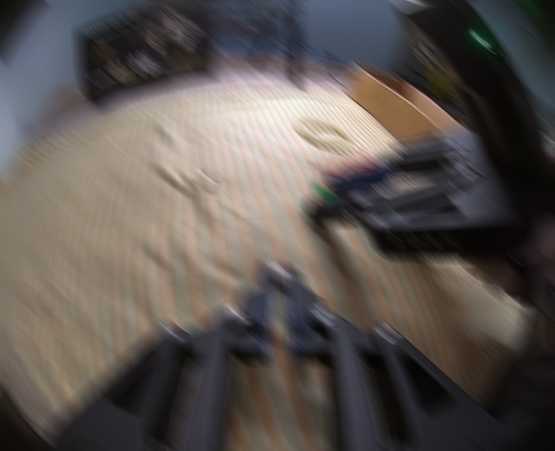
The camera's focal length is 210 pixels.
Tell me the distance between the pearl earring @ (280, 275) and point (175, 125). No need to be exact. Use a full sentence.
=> The distance from the pearl earring @ (280, 275) to point (175, 125) is 19 centimeters.
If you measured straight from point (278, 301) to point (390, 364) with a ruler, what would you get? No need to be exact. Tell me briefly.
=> The distance from point (278, 301) to point (390, 364) is 8 centimeters.
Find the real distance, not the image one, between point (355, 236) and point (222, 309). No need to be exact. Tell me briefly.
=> The Euclidean distance from point (355, 236) to point (222, 309) measures 11 centimeters.
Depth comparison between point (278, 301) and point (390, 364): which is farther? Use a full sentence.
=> Seen from the camera, of point (278, 301) and point (390, 364) the further one is point (278, 301).
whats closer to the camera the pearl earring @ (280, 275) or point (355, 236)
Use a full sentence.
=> Measured from the camera, the closer of the pearl earring @ (280, 275) and point (355, 236) is the pearl earring @ (280, 275).
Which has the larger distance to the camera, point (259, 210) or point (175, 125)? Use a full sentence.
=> Between point (259, 210) and point (175, 125), the object deeper in the scene is point (175, 125).
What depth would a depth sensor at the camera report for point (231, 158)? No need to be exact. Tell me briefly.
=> From the lens, point (231, 158) is about 18 centimeters away.
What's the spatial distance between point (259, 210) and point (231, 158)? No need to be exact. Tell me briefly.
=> As the crow flies, point (259, 210) to point (231, 158) is 6 centimeters.
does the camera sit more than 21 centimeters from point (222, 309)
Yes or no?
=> no
